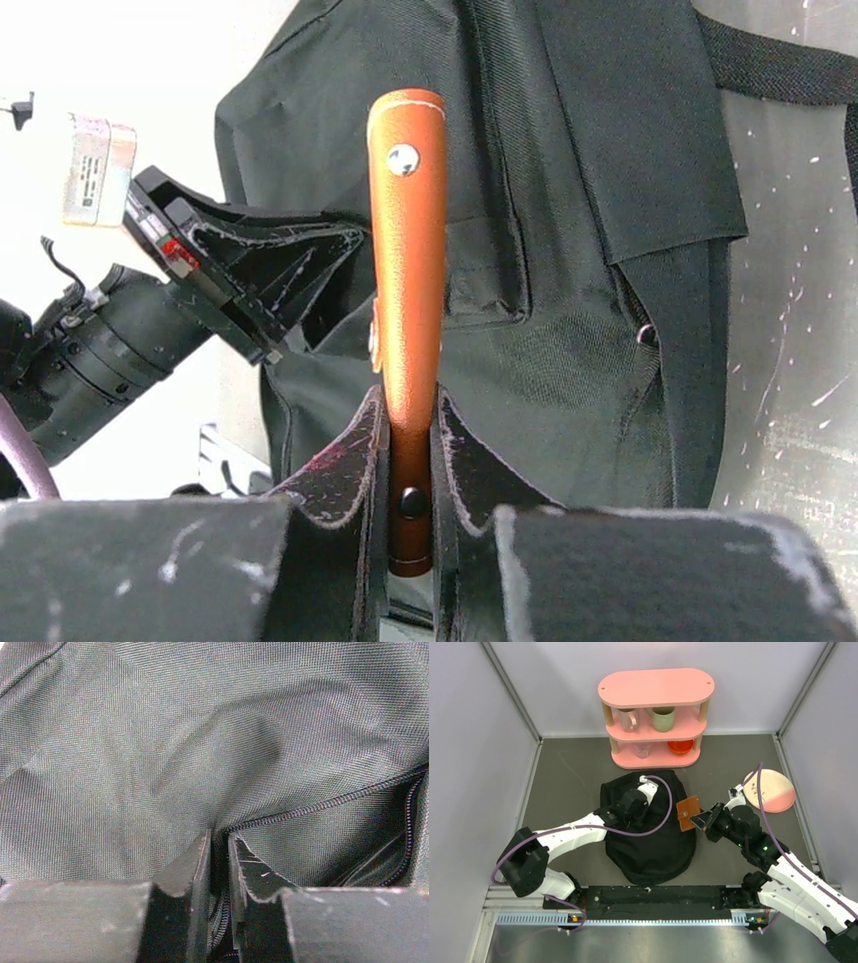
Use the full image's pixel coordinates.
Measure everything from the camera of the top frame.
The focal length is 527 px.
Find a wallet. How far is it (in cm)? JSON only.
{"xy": [409, 228], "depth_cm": 11.2}
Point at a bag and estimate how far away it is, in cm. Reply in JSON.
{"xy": [589, 295], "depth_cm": 22.7}
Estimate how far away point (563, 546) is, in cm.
3.3
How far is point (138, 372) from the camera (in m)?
0.26
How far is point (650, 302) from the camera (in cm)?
19.7
